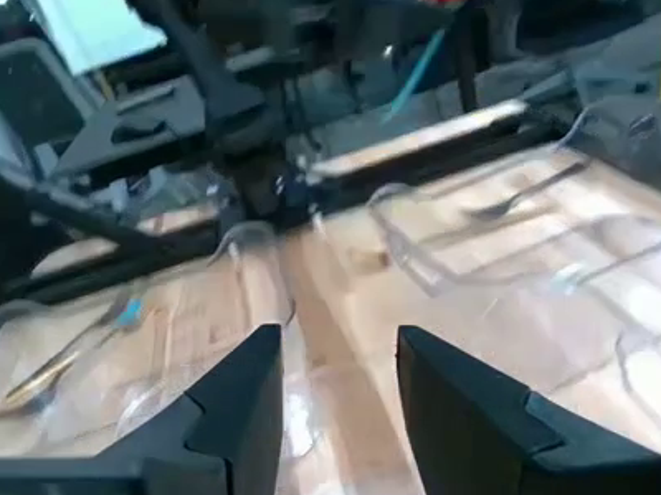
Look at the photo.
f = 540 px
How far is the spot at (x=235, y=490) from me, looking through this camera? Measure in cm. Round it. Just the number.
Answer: 6
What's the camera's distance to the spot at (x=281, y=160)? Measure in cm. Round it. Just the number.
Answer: 66
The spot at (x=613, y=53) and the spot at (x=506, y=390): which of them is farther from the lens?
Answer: spot at (x=613, y=53)
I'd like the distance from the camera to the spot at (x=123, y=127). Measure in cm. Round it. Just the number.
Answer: 103
